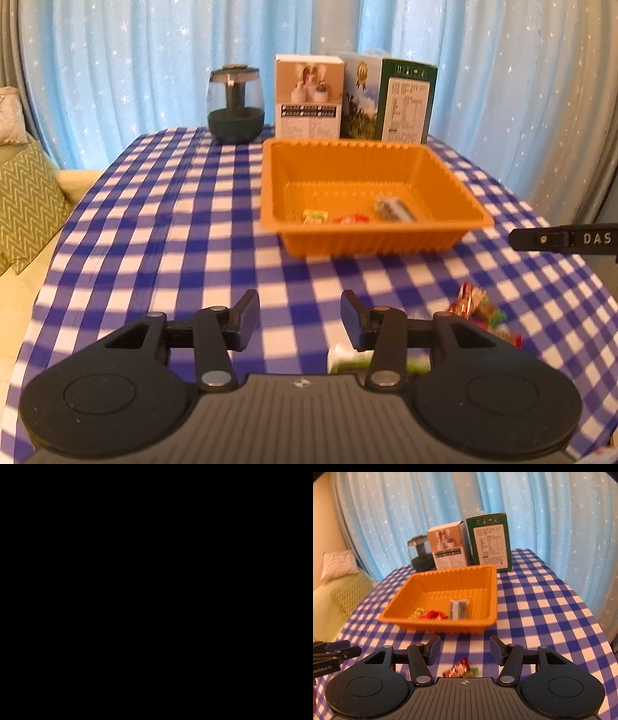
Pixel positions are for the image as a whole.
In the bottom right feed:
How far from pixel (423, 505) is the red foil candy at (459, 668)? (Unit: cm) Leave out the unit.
88

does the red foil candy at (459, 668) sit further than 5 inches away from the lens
yes

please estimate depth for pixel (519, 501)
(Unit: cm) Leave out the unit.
52

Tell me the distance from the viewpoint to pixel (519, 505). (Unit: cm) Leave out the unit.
53

